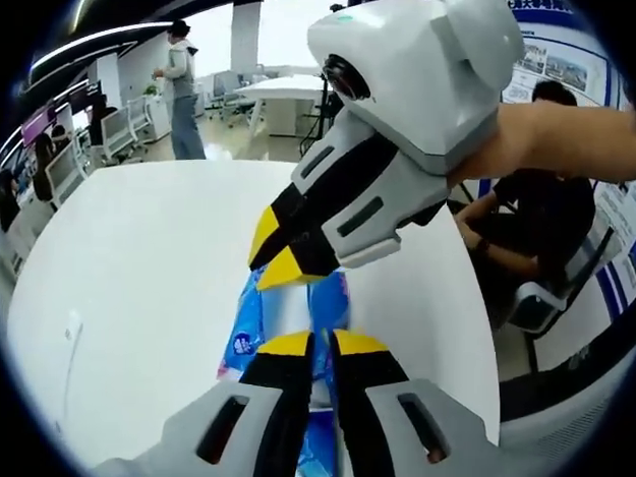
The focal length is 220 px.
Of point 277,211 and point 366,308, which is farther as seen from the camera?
point 366,308

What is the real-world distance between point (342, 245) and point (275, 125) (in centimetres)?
285.2

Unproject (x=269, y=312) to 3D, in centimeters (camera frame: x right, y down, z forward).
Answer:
(-3.7, 5.5, 15.2)

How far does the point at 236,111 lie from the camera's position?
3.04m

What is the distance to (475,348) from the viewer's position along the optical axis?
0.18 meters

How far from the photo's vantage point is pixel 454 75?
0.134 ft

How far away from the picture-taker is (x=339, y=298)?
183 millimetres

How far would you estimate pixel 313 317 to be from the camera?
5.98 inches

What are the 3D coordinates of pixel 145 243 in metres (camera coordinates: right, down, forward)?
(-0.275, 0.009, 0.260)

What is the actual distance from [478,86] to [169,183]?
19.91 inches

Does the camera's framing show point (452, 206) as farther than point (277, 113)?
No

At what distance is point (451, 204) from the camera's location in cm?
74.9

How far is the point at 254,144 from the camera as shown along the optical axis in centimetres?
235.4

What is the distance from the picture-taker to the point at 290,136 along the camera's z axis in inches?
101.24

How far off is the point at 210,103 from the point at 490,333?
5.04 meters

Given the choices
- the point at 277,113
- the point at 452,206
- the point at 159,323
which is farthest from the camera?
the point at 277,113

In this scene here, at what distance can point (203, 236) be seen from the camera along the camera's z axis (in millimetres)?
280

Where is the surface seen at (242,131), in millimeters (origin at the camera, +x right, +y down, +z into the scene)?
(-1086, -1521, 2677)

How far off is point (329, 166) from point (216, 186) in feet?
1.06

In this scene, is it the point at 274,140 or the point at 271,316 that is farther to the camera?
the point at 274,140

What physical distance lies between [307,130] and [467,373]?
309.4cm

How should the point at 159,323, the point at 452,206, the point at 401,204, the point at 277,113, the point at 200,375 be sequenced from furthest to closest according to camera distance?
the point at 277,113 → the point at 452,206 → the point at 159,323 → the point at 200,375 → the point at 401,204

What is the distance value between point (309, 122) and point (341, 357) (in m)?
3.35
